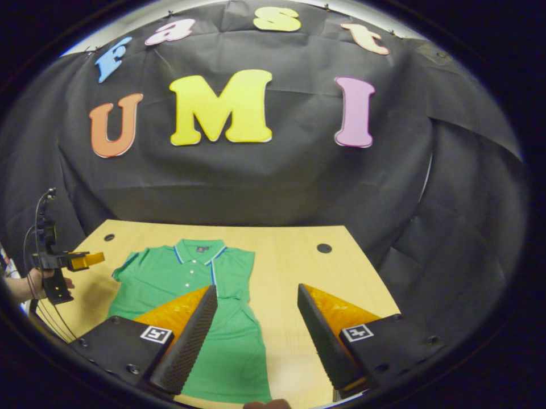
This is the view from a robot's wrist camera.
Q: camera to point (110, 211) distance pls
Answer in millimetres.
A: 600 mm.
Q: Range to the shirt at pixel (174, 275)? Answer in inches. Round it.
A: 17 in.
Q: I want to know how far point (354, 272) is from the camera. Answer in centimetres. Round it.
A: 48 cm.
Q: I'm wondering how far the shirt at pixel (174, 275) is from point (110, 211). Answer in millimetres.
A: 561 mm.
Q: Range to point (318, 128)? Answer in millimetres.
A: 536 mm.
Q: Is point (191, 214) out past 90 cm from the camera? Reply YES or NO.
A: NO.
